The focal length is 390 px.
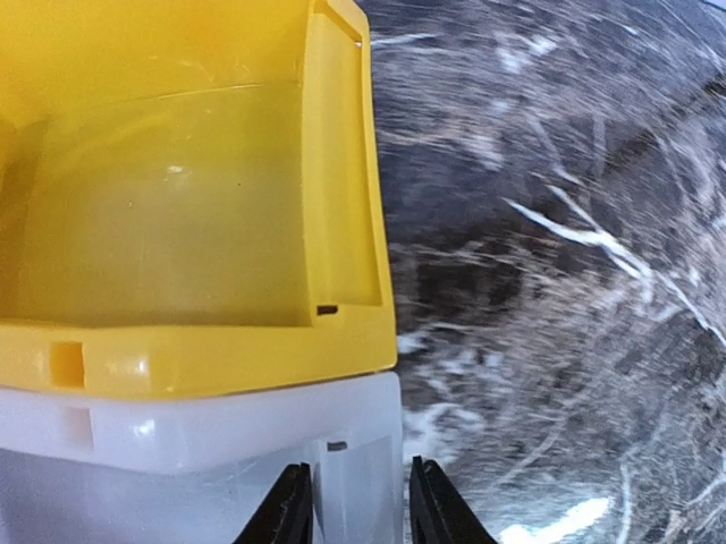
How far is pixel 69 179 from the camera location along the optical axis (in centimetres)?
12.9

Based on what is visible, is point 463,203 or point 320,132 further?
point 463,203

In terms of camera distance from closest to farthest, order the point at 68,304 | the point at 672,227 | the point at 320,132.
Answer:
1. the point at 320,132
2. the point at 68,304
3. the point at 672,227

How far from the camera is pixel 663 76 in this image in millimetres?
169

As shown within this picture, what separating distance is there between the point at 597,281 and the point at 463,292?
61 mm

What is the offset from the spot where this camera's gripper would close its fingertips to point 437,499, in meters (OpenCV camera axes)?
(0.015, -0.006, -0.021)

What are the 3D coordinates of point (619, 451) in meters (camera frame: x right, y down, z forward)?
(0.111, 0.074, 0.125)

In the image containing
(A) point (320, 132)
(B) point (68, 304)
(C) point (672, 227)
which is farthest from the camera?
(C) point (672, 227)

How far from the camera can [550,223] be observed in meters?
0.14

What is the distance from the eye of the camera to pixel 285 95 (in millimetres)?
140

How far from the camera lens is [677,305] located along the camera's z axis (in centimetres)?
14.0

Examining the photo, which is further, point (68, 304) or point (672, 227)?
point (672, 227)

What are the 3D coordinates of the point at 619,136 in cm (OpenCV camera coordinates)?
(13.3, -6.8, 15.4)

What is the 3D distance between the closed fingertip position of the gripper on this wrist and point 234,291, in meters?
0.07

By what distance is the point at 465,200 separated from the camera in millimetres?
140

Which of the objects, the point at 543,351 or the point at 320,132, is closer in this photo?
the point at 320,132

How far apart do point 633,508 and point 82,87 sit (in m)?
0.30

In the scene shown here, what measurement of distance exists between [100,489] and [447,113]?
206 mm

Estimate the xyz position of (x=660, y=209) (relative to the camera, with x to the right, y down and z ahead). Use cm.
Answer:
(15.1, -3.2, 14.9)

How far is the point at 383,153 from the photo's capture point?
0.464ft

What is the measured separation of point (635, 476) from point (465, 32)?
0.22m

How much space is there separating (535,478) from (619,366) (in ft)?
0.19

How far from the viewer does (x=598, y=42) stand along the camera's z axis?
0.549ft

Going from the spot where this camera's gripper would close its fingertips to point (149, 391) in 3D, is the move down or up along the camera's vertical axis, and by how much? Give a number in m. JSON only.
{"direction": "up", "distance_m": 0.037}

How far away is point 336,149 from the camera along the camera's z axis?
9.6 centimetres

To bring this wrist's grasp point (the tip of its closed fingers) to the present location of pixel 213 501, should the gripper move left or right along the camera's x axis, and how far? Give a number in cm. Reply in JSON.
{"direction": "left", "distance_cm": 5.3}
